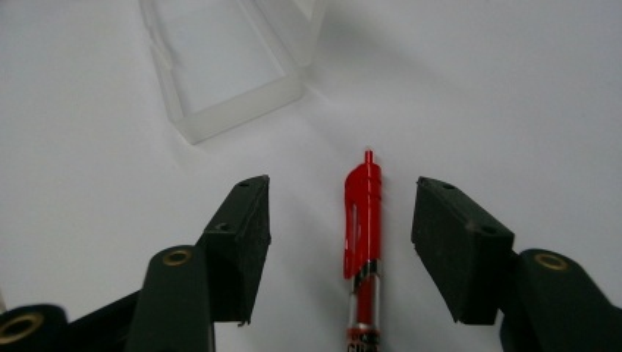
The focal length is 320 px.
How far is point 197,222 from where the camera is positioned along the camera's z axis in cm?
15.2

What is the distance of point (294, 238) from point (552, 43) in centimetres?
17.9

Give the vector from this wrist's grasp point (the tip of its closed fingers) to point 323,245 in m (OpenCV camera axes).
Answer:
(-0.003, 0.024, 0.025)

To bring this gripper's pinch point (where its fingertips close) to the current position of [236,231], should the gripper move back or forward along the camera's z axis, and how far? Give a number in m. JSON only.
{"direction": "back", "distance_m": 0.043}

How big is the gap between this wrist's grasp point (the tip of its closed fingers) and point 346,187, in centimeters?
3.2

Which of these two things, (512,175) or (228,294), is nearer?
(228,294)

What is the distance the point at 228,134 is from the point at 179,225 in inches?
2.19

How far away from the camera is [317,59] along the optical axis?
198mm

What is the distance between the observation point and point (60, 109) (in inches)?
8.24

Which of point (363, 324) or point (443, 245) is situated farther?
point (363, 324)

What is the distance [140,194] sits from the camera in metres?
0.165

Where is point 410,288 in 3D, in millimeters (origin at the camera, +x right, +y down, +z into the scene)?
(39, 44, 124)

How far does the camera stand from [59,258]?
15.3 cm

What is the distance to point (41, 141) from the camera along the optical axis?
19.6 centimetres

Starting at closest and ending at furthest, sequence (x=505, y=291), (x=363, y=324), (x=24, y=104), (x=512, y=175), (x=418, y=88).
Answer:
1. (x=505, y=291)
2. (x=363, y=324)
3. (x=512, y=175)
4. (x=418, y=88)
5. (x=24, y=104)

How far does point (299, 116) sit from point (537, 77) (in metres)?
0.128

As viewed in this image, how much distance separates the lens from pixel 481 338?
0.369 ft

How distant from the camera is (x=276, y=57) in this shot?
20.3 cm

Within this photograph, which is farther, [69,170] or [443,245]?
[69,170]

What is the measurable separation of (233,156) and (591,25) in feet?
0.701

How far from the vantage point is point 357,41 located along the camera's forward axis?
20.1 cm

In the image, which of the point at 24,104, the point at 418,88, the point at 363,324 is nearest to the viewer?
the point at 363,324

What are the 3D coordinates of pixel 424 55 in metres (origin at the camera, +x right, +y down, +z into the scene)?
(0.067, -0.071, 0.187)

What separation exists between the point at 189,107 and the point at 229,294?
0.148 m

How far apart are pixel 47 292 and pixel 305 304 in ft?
0.393

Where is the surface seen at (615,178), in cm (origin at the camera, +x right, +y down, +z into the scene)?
(12.9, 0.1, 13.4)

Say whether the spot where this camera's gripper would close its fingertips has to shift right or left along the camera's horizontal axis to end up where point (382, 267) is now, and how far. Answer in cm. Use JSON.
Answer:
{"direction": "right", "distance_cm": 2.0}
